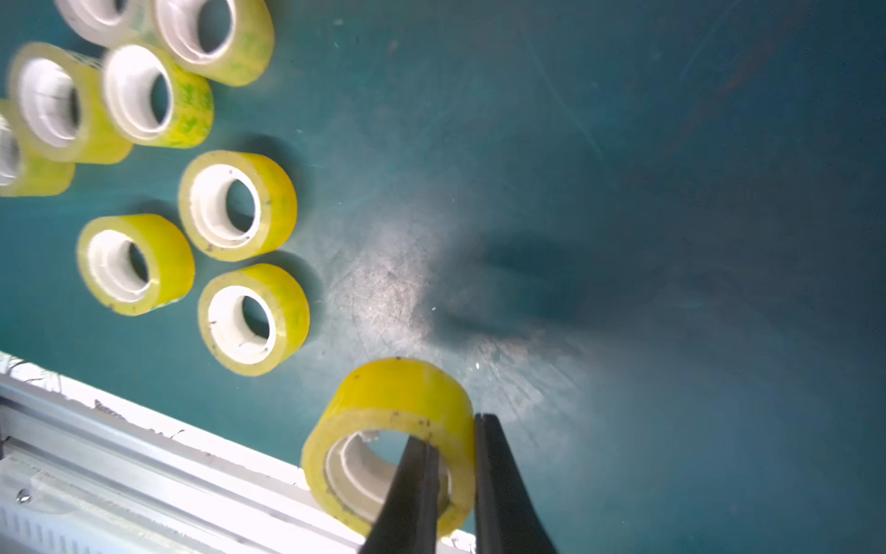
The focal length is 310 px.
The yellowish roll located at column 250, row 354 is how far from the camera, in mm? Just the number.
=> 149
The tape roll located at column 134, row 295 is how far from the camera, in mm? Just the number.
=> 154
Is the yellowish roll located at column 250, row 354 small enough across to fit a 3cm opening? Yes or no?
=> No
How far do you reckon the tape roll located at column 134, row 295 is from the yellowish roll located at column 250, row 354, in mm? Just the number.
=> 67
